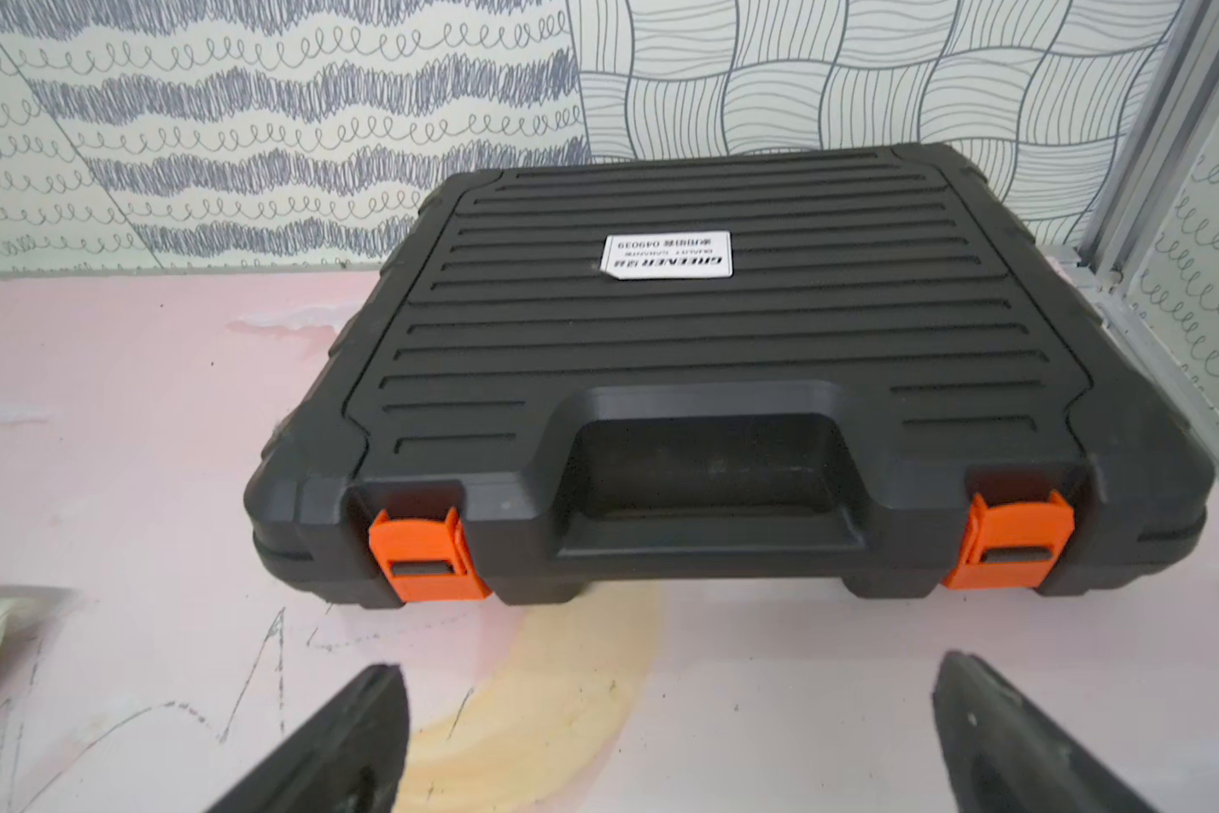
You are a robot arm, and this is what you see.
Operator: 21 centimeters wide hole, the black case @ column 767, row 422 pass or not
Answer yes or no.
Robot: no
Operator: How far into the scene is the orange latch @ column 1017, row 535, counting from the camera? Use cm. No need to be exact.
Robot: Somewhere near 21 centimeters.
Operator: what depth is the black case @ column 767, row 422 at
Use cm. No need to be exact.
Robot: Roughly 24 centimeters from the viewpoint.
